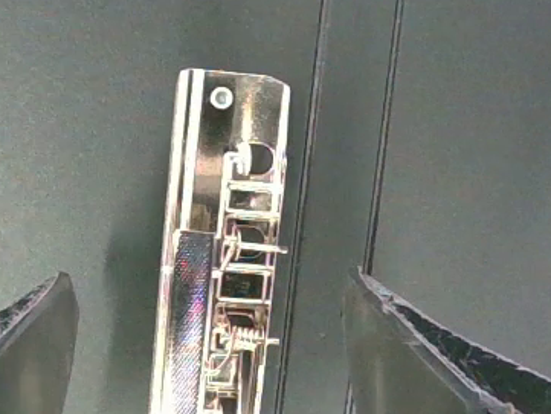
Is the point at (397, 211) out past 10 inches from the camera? no
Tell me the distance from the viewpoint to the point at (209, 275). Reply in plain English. The depth is 6.2 inches.
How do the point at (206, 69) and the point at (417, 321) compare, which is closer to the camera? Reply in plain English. The nearer one is the point at (417, 321).
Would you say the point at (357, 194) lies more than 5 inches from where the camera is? yes
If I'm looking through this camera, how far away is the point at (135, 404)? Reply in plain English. Estimated at 6.9 inches.
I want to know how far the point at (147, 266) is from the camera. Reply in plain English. Roughly 6.7 inches.
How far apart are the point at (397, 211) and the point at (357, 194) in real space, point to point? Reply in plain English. roughly 0.5 inches
